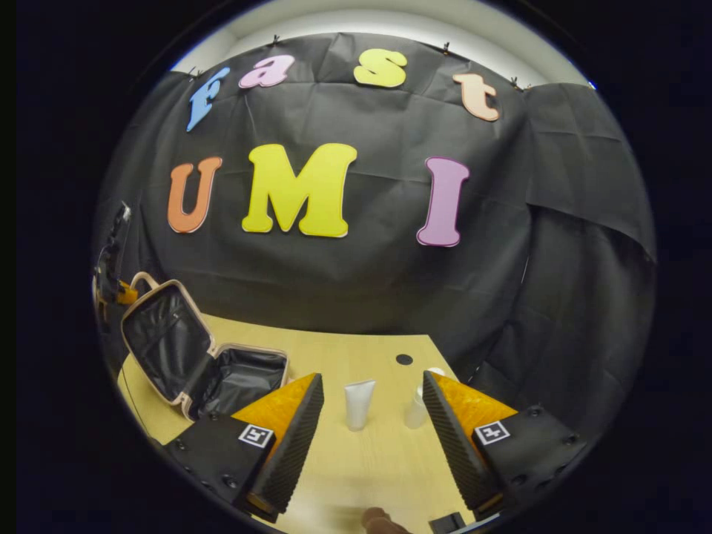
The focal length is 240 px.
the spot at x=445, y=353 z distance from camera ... 90.6 centimeters
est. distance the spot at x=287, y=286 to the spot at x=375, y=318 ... 32.4 centimeters
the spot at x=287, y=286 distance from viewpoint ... 76.9 centimeters
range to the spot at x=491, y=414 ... 7.5 centimeters
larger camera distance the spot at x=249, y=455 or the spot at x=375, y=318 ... the spot at x=375, y=318
